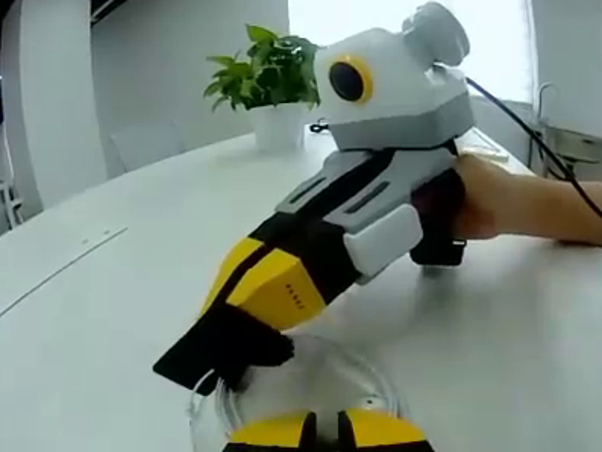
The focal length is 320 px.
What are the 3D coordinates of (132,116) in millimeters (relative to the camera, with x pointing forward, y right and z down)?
(2861, -1740, -1176)

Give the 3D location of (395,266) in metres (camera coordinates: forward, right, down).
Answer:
(0.244, 0.074, 0.031)

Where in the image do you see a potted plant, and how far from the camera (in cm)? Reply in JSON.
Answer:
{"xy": [270, 78], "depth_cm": 71.8}

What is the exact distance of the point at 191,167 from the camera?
0.778 meters

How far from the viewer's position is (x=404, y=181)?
0.447ft

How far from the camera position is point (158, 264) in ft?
0.980

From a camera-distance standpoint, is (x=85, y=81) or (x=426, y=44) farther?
(x=85, y=81)

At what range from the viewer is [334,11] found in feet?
6.398

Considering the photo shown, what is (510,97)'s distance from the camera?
1.668 m

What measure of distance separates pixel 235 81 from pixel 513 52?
188.2cm

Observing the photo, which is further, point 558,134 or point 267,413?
point 558,134

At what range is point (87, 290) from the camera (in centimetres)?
26.6

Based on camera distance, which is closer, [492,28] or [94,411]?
[94,411]

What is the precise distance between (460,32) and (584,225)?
0.222 meters

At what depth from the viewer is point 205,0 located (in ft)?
7.126

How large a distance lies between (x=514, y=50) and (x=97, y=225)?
233.8 centimetres

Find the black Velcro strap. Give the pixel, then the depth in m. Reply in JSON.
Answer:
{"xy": [190, 364], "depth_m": 0.140}

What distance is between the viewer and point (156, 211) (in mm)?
474

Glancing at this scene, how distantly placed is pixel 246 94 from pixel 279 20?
182.7 centimetres

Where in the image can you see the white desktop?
[32, 396]
